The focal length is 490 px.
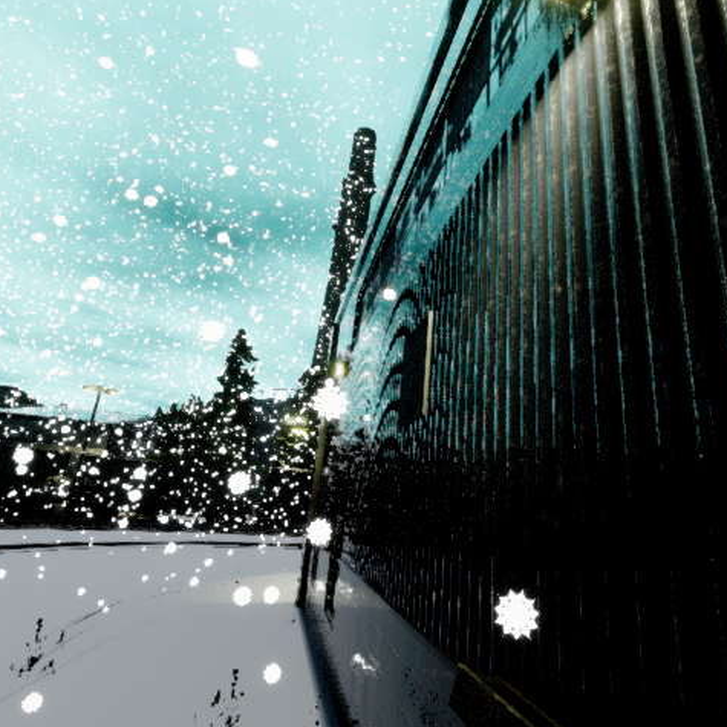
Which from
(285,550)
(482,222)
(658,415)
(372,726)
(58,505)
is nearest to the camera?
(658,415)

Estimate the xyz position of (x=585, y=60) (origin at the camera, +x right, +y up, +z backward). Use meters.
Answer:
(1.15, 1.57, -2.36)

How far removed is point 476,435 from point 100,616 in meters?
10.7

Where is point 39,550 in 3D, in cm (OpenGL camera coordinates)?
(-1324, -760, -2181)

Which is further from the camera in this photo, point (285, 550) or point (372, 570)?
point (285, 550)

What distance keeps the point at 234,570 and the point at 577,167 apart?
836 inches

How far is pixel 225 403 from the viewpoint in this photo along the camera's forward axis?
2073 inches

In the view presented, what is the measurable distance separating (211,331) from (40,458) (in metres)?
37.2

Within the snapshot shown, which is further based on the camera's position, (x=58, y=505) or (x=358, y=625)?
(x=58, y=505)

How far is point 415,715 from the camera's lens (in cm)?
362

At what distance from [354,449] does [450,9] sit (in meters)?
6.34

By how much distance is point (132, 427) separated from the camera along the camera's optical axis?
51850 mm

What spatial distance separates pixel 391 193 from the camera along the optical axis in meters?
8.35

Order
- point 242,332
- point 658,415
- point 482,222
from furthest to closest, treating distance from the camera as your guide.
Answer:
point 242,332, point 482,222, point 658,415

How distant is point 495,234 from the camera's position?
3296 mm

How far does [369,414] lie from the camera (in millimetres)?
7381

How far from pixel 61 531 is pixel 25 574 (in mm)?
12791

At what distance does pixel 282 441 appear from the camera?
50.1 meters

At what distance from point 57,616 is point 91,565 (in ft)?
26.8

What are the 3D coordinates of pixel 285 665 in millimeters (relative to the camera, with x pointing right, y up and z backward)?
(-1238, -4947, -8504)

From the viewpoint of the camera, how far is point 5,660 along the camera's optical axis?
858 cm

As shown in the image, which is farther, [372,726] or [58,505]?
[58,505]

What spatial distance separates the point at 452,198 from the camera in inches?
177
